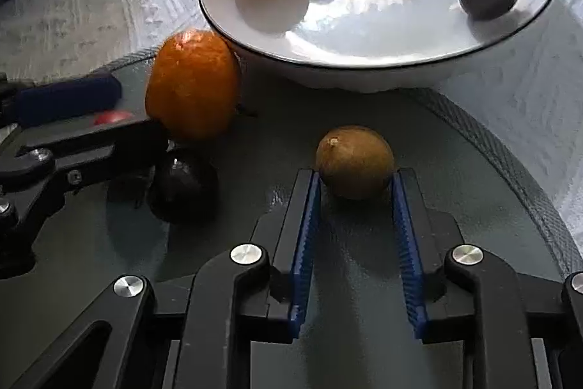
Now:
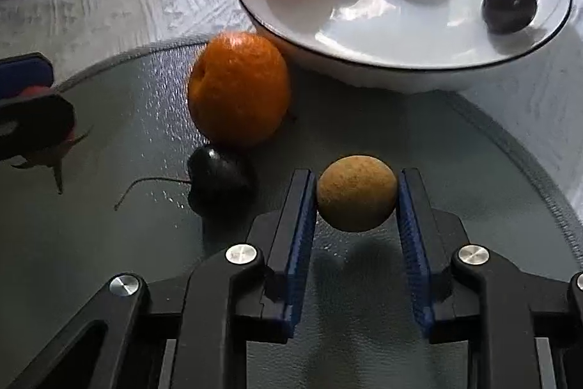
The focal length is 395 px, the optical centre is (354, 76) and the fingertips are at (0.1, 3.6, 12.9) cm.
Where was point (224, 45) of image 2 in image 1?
[173, 50]
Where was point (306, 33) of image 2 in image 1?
[274, 34]
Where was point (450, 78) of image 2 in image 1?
[423, 72]
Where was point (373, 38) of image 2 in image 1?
[345, 34]
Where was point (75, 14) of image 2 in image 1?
[66, 30]
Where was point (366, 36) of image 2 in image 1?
[338, 32]
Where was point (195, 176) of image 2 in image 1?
[155, 182]
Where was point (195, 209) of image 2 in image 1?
[157, 214]
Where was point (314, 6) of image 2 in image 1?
[285, 4]
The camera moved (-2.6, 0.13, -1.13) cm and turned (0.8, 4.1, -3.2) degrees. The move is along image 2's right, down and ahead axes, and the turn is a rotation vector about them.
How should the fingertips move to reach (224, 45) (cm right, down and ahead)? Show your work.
Match in image 1: (173, 50)
Lens distortion: too large to triangulate
Estimated depth: about 13.8 cm
Right of the camera: about -4.7 cm
Down from the camera: about -1.1 cm
From the fingertips = (right, down, depth) - fingertips = (-4.7, -1.1, 13.8) - (0.1, 3.6, 12.9) = (-4.8, -4.7, 0.9) cm
Between the fingers? no
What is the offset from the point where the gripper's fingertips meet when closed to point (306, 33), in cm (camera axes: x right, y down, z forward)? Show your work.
Match in image 1: (274, 34)
Lens distortion: small
Corrected for the turn = (274, 34) rotated by (-0.8, -4.1, 3.2) degrees = (247, 34)
Parallax in x = 247 - 306 = -59 px
Pixels from centre = 247 - 354 = -107 px
Depth = (focal length * move right - pixels from centre * move ahead) / parallax = (395 * (-2.6) - (-107) * (-1.13)) / (-59) = (-1027 - 120.91) / (-59) = -1147.91 / (-59) = 19.5 cm
Right of the camera = (x - centre x) * depth / focal length = (306 - 354) * 19.5 / 395 = -2.4 cm
Down from the camera = (y - centre y) * depth / focal length = (33 - 76) * 19.5 / 395 = -2.1 cm
From the fingertips = (right, down, depth) - fingertips = (-2.4, -2.1, 19.5) - (0.1, 3.6, 12.9) = (-2.5, -5.7, 6.6) cm
Between the fingers? no
